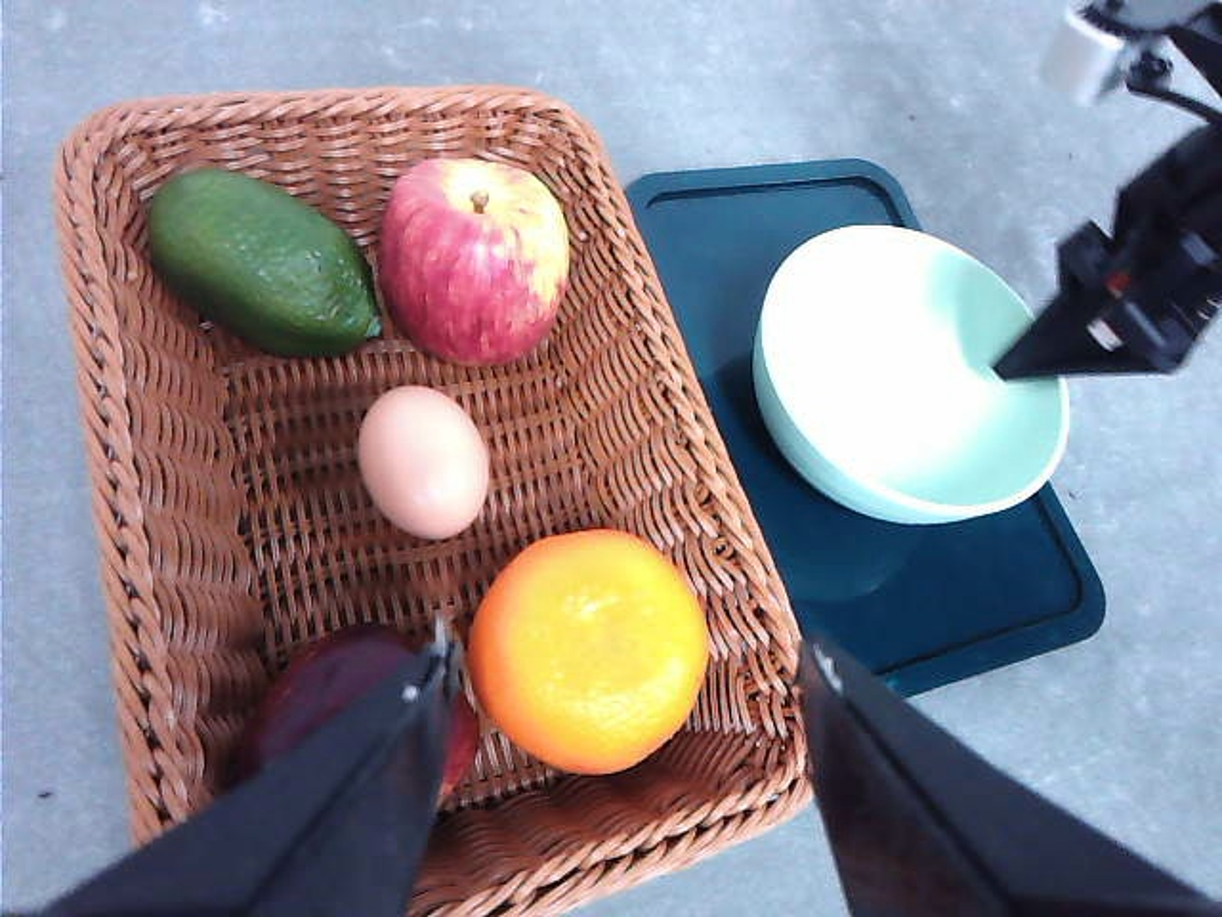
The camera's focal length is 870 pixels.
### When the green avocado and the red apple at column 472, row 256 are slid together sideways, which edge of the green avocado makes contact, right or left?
Right.

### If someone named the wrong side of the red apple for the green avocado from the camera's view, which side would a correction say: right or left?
Left.

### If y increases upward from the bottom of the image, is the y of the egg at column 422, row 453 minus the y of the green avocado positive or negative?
Negative.

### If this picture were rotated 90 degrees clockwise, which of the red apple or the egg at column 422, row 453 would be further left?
The egg.

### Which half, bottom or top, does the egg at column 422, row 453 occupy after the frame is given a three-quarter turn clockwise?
Bottom.

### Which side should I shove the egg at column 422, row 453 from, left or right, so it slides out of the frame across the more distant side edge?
Left.

